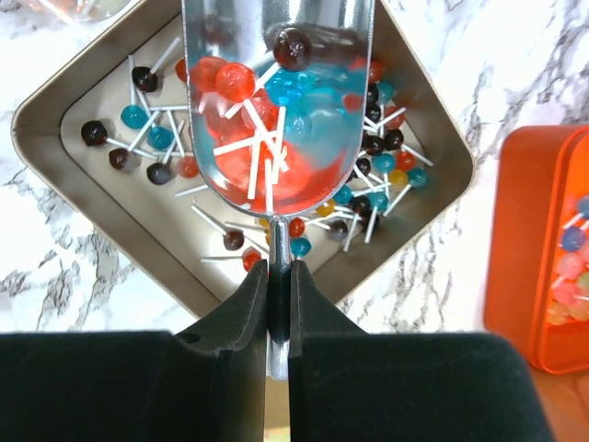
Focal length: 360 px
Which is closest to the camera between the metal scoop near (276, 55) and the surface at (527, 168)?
The metal scoop near (276, 55)
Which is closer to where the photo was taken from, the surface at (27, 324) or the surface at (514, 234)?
The surface at (27, 324)
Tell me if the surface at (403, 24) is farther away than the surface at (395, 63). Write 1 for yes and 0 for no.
1
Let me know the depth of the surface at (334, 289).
About 0.228 meters
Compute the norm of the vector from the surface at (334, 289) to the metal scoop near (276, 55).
About 0.154 meters
